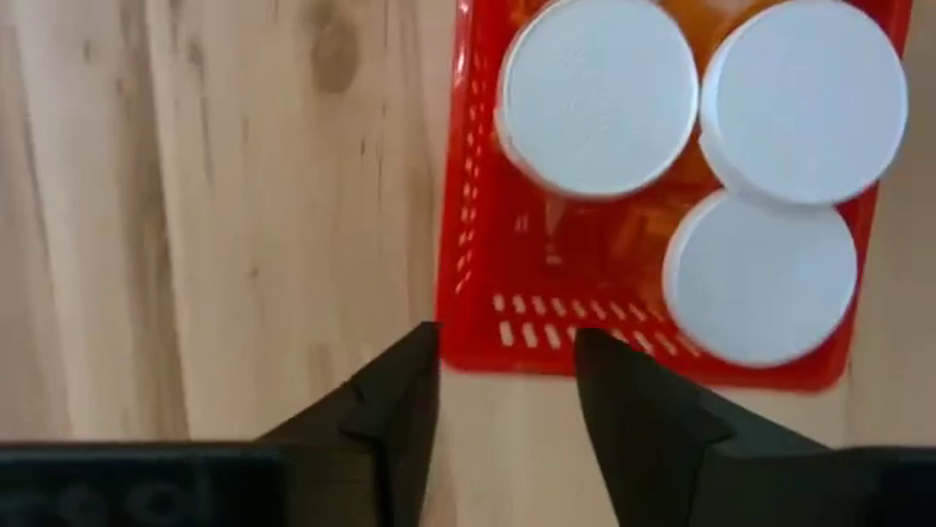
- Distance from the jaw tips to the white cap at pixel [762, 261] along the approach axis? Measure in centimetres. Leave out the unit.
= 0.9
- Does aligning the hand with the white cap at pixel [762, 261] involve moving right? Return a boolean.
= true
